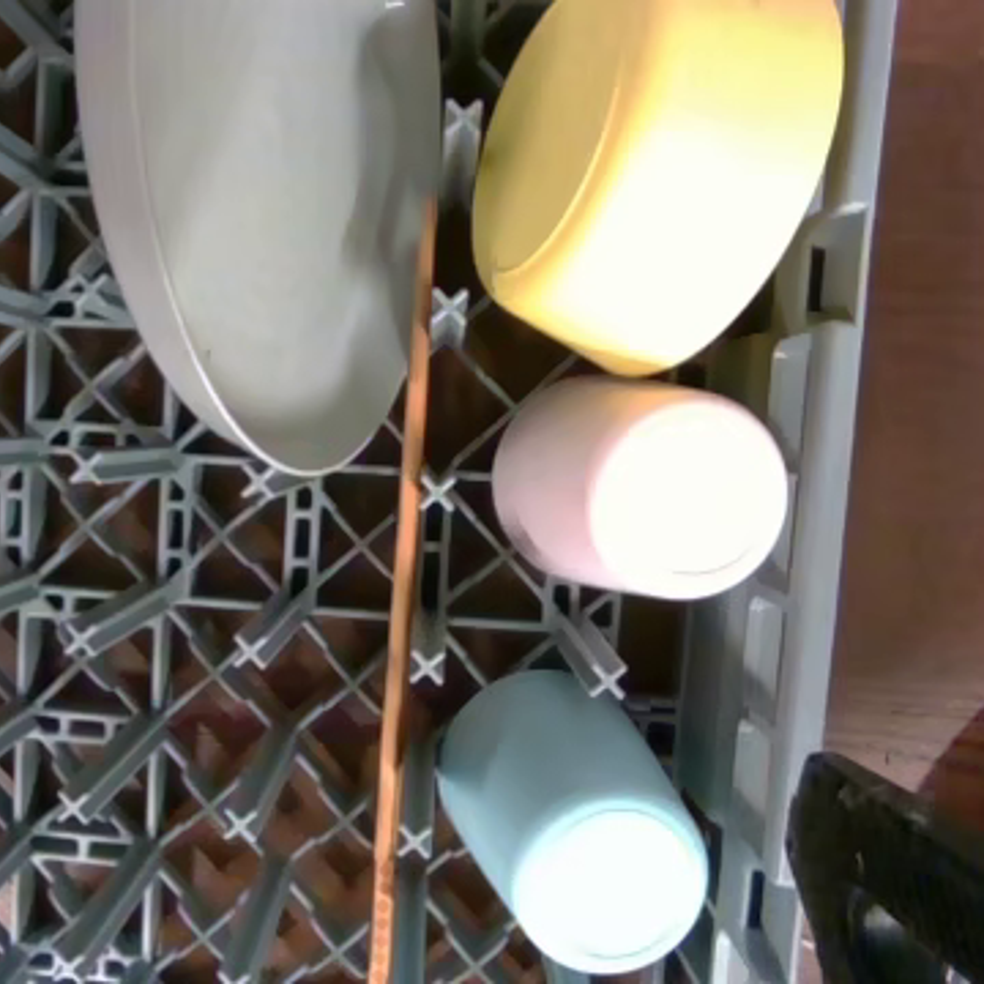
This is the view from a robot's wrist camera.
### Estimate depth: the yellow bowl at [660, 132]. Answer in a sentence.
It's roughly 8.0 inches from the lens.

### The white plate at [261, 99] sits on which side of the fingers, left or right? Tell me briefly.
Confirmed: left.

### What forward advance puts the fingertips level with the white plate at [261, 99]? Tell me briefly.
7.0 inches from the fingertips.

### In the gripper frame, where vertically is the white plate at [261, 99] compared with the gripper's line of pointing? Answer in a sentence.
Jog 2.5 inches up.

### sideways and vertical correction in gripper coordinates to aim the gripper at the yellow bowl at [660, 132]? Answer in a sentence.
Shift 2.6 inches right and 2.3 inches up.

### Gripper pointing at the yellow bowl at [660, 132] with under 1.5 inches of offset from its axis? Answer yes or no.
no

